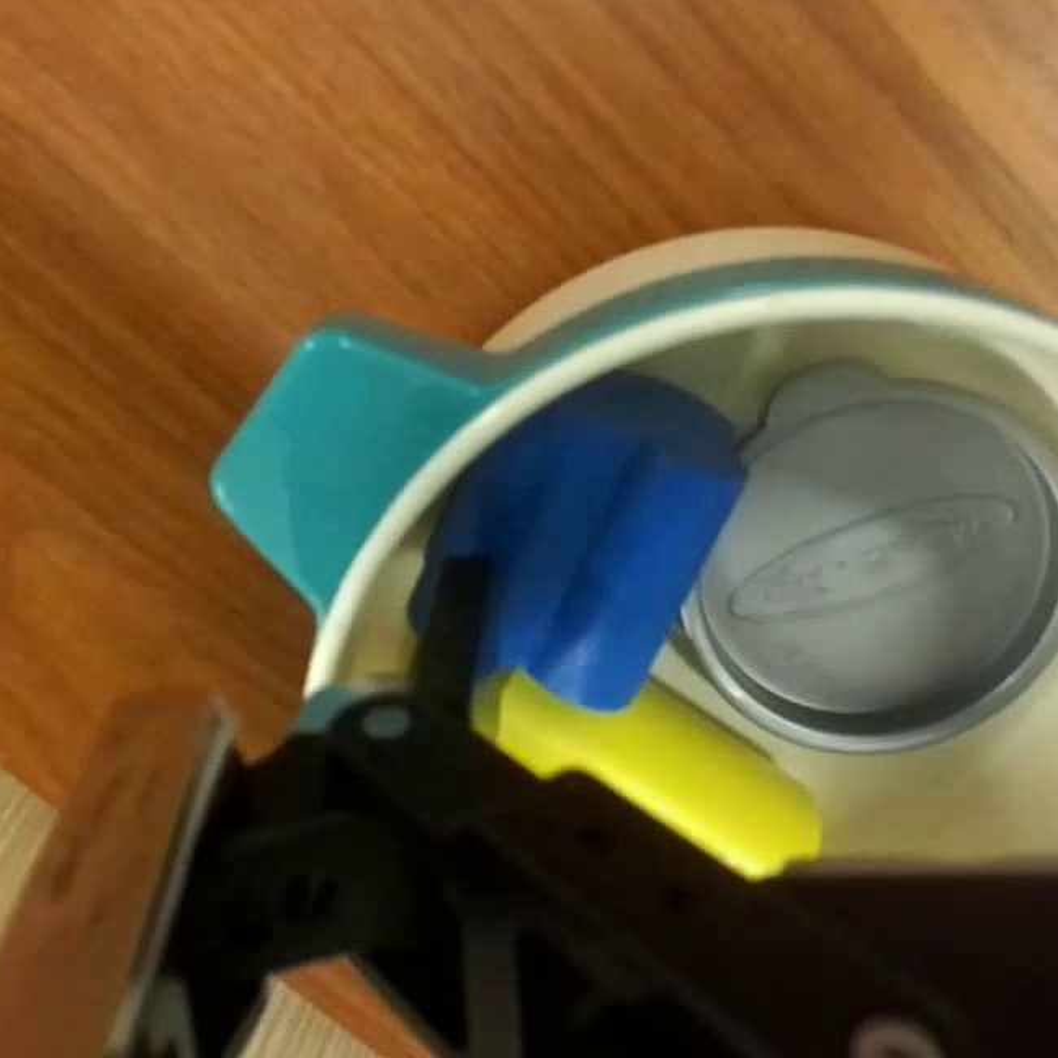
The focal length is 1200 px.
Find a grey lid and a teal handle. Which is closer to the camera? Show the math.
Grey lid: at (878, 610), depth ≈ 20.3 cm
Teal handle: at (376, 390), depth ≈ 15.1 cm
Compare the depths: 15.1 < 20.3
Closer to the camera: teal handle
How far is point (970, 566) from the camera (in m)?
0.199
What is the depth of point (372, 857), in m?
0.113
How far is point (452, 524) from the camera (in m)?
0.160
